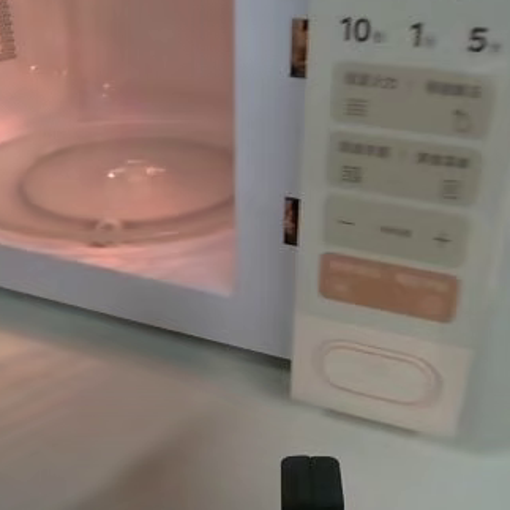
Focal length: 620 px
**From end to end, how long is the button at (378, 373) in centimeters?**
~5.5cm

